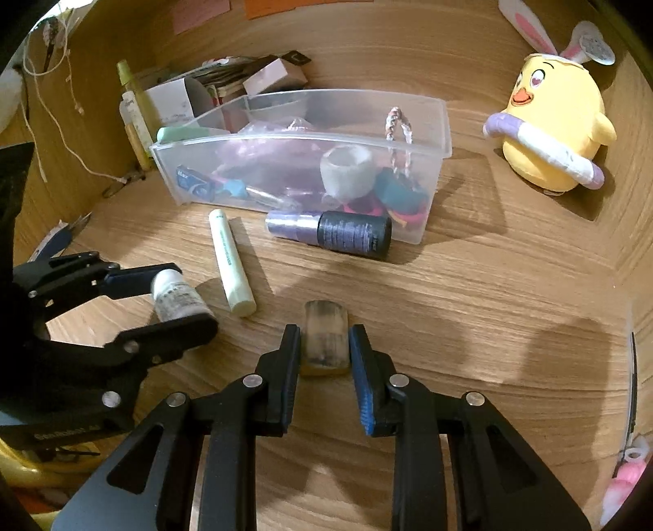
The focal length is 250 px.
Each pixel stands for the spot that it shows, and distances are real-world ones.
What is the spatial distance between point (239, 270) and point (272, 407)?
3.90 inches

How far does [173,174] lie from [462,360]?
28.4 centimetres

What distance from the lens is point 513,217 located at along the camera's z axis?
7.02 inches

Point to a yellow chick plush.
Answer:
[555, 126]

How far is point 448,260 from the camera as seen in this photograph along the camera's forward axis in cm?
15.6

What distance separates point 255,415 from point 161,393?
9.3 cm

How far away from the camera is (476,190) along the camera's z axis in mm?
207

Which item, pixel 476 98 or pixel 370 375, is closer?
pixel 370 375

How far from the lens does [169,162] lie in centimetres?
19.5

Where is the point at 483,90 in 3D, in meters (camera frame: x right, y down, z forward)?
(0.233, -0.260, 0.236)

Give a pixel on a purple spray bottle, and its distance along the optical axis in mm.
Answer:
[330, 233], 156 mm

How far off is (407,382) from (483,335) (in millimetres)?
77

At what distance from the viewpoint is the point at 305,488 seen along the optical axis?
82 mm

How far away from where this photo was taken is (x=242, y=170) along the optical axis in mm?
176

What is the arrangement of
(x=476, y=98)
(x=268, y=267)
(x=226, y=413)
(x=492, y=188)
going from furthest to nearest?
1. (x=476, y=98)
2. (x=492, y=188)
3. (x=268, y=267)
4. (x=226, y=413)

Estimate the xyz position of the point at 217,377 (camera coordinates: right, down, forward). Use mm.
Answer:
(-57, 58, 122)

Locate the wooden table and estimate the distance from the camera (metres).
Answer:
[469,294], 0.138 metres

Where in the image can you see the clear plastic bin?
(442, 135)

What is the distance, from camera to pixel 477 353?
11.3 centimetres

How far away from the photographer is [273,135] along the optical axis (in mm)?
140

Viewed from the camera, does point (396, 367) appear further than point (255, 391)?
Yes
